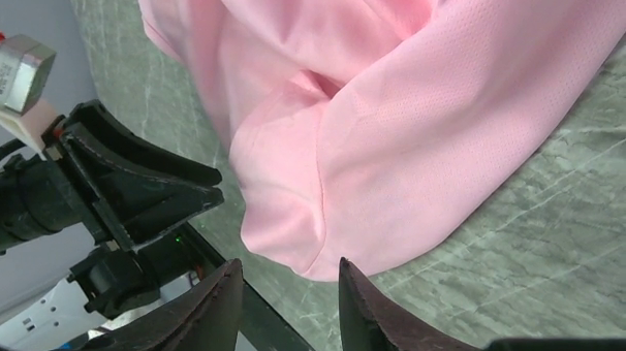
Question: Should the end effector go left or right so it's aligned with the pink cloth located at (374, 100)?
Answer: Right, that's it.

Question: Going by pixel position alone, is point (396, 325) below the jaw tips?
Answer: Yes.

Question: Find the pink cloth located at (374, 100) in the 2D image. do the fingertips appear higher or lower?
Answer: In the 2D image, the fingertips appear lower than the pink cloth located at (374, 100).

